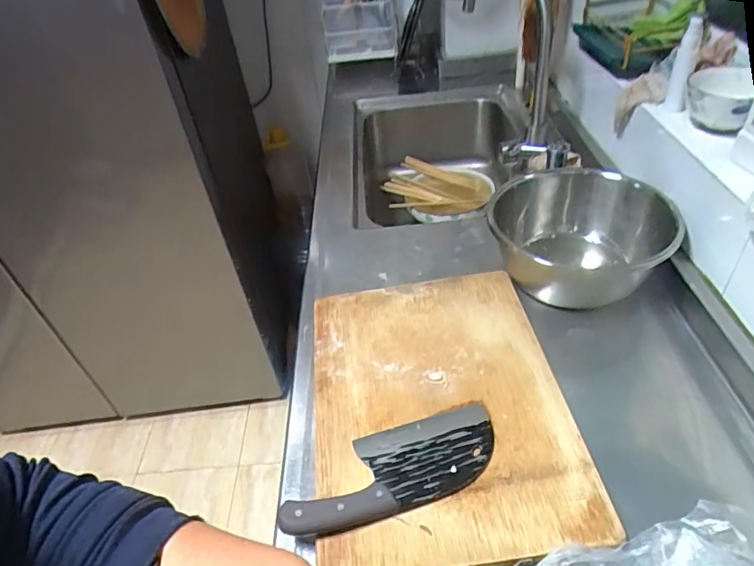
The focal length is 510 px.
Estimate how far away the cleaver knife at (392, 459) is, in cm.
54.0
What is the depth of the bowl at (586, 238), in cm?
77.8
